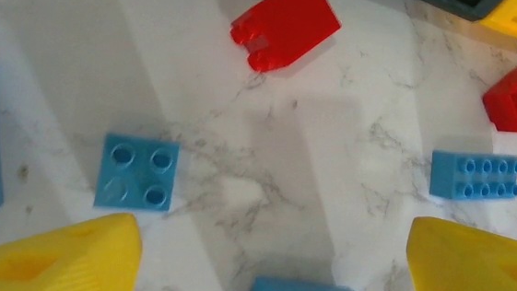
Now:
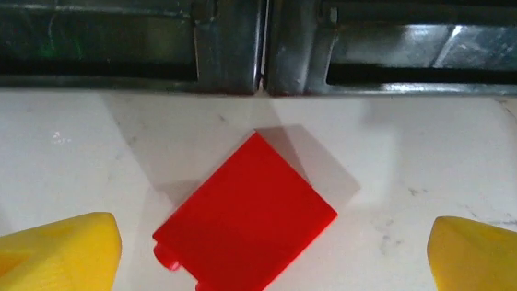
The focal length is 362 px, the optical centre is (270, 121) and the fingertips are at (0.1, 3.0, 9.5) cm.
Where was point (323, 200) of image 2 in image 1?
[334, 16]
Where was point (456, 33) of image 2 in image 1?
out of view
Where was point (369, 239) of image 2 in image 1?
[335, 74]
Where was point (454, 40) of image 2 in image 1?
out of view
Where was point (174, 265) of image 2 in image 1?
[251, 36]
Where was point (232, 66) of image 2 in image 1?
out of view
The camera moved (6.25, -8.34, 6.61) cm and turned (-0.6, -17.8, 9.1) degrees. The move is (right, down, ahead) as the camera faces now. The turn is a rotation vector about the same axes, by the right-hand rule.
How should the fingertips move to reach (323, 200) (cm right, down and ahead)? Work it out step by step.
In image 1: (334, 16)
Lens distortion: small
Corrected for the turn = (334, 16) rotated by (0.6, 17.8, -9.1) degrees = (440, -19)
Disparity in y = -19 - 200 = -219 px
Pixels from centre = -19 - 121 = -140 px
Depth = (focal length · move down - pixels from centre · move ahead) / disparity = (362 · (-8.34) - (-140) · 6.61) / (-219) = (-3019.08 - (-925.4)) / (-219) = -2093.68 / (-219) = 9.6 cm
Right of the camera = (x - centre x) · depth / focal length = (323 - 270) · 9.6 / 362 = 1.4 cm
Down from the camera = (y - centre y) · depth / focal length = (200 - 121) · 9.6 / 362 = 2.1 cm
From the fingertips = (right, down, depth) - fingertips = (1.4, 2.1, 9.6) - (0.1, 3.0, 9.5) = (1.3, -0.9, 0.1) cm
Is that point where the fingertips would close? maybe
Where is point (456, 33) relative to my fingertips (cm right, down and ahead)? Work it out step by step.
In image 1: out of view, so can't triangulate
Depth by eye ≈ 8.6 cm
Right of the camera = (x - centre x) · depth / focal length = (456 - 270) · 8.6 / 362 = 4.4 cm
Down from the camera = (y - centre y) · depth / focal length = (33 - 121) · 8.6 / 362 = -2.1 cm
From the fingertips = (right, down, depth) - fingertips = (4.4, -2.1, 8.6) - (0.1, 3.0, 9.5) = (4.3, -5.1, -0.9) cm
Is that point where the fingertips would close? no
